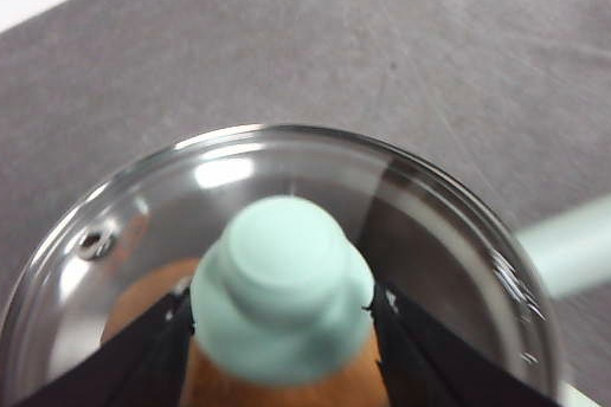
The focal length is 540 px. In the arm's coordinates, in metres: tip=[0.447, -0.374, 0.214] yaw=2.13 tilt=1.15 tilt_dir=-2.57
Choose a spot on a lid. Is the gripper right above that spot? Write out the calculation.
Lid: at (425, 237)
Where the gripper would land: (283, 280)
Gap right in the image ≈ 0.050 m
Gap up in the image ≈ 0.048 m
Image right, in the arm's axes = (cos(yaw), sin(yaw)) = (cos(2.13), sin(2.13)) = (-0.531, 0.848)
Image up, in the arm's axes = (-sin(yaw), cos(yaw)) = (-0.848, -0.531)
Move = gap right × image right + gap up × image up = 0.050 × (-0.531, 0.848) + 0.048 × (-0.848, -0.531) = (-0.067, 0.017) m
Target = tip + move = (0.447, -0.374) + (-0.067, 0.017) = (0.380, -0.357) m
Length of the move = √((-0.067)² + 0.017²) = 0.069 m
Lined up (within 0.02 m)? 0.069 ≥ 0.02, so no
